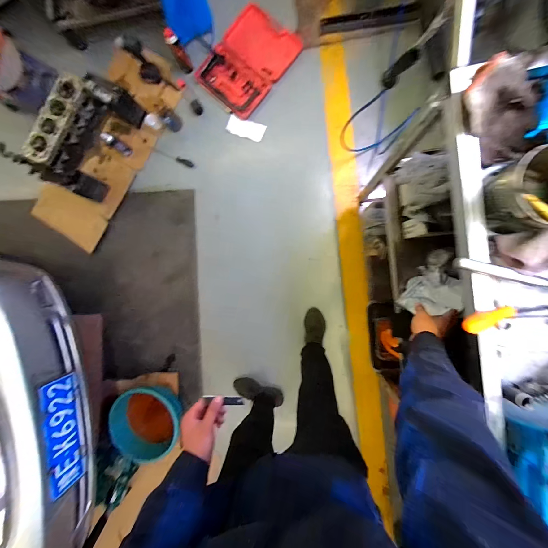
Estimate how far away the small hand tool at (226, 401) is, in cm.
53.3
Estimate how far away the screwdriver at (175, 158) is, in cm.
145.6
